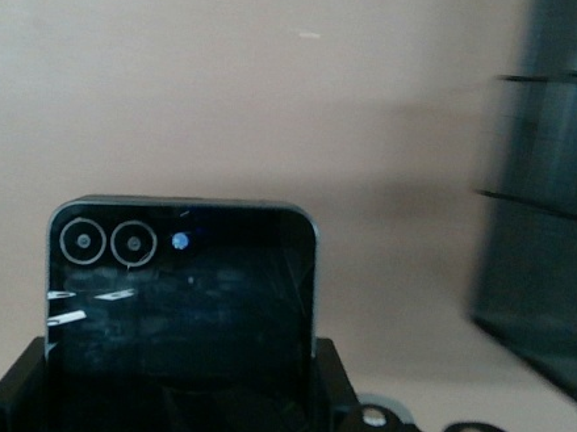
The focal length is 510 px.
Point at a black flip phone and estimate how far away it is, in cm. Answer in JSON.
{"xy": [180, 297], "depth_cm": 14.5}
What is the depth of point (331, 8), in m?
0.363
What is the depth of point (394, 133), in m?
0.381
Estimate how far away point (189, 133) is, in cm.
36.6
